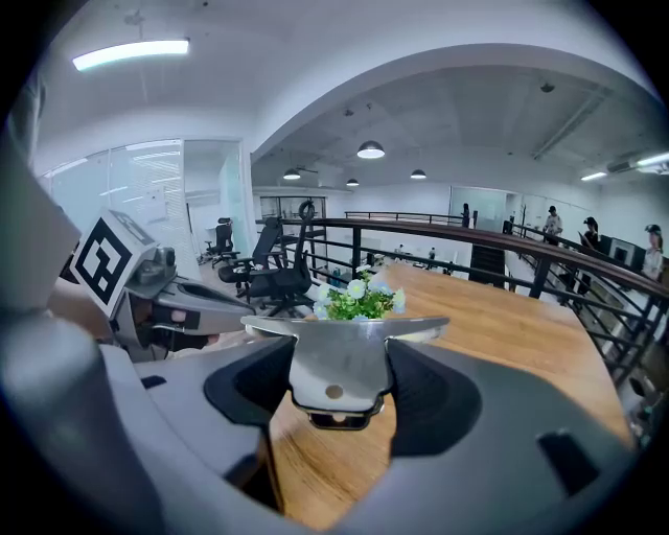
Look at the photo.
> Could you estimate how far point <325, 162> is from the camera? [m] No need to be exact.
5.0 metres.
> So how far away from us is point <415, 261> in this picture? [m] No need to be exact.
1.0 metres.
> Point <431, 141> or point <308, 352>, which one's closer?
Point <308, 352>.
> Of point <413, 200> and point <417, 152>, which one is farther from the camera?
Point <413, 200>.
> I want to know how far point <407, 286> is from the camera. [m] No need to be exact.
0.6 metres.
